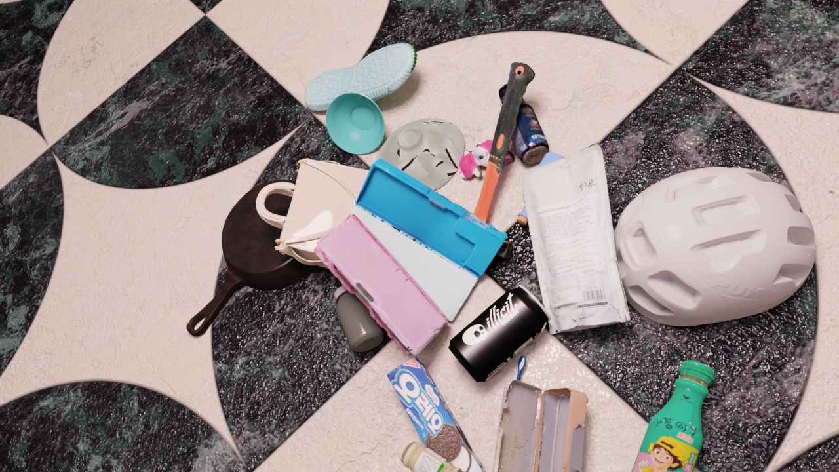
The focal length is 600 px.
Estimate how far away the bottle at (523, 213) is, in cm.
100.8
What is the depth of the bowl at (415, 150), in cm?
111.0
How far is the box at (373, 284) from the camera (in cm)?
92.8
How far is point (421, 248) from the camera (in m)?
0.96
